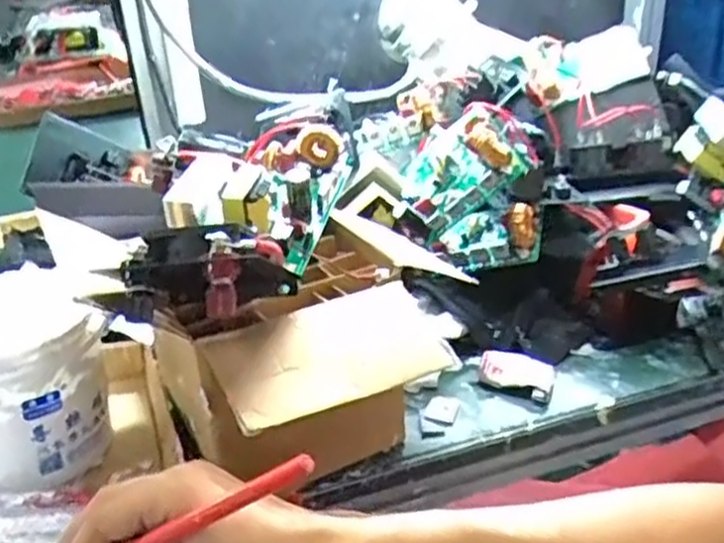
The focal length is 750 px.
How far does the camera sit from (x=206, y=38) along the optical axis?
3.256 feet

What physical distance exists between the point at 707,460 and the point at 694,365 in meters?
0.790

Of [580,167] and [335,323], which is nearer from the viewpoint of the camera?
[335,323]

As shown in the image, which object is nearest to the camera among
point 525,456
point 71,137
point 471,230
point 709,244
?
point 525,456

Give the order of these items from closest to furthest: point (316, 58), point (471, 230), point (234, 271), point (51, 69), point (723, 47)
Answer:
point (234, 271)
point (471, 230)
point (316, 58)
point (723, 47)
point (51, 69)

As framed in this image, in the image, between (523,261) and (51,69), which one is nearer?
(523,261)

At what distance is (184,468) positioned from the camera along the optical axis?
0.375 metres

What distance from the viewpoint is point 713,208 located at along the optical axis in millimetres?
707

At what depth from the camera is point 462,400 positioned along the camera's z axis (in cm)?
59.3

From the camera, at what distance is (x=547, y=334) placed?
2.170 ft

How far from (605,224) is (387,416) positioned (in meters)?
0.307

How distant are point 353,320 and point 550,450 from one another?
234 millimetres

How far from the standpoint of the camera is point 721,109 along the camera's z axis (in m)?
0.724

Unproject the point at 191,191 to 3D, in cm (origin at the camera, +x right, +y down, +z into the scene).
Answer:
(-12.8, -6.0, 56.6)

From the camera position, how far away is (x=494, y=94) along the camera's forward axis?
82.0 cm

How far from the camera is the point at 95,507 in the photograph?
0.367 meters

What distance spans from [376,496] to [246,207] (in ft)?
0.762

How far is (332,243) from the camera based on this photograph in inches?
21.55

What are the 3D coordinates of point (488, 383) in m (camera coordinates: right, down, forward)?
(0.102, 0.091, 0.600)

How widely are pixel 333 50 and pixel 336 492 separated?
2.313ft

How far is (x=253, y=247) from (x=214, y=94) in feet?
1.953

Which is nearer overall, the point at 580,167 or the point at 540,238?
the point at 540,238

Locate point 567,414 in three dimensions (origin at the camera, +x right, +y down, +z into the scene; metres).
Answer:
(0.158, 0.111, 0.573)
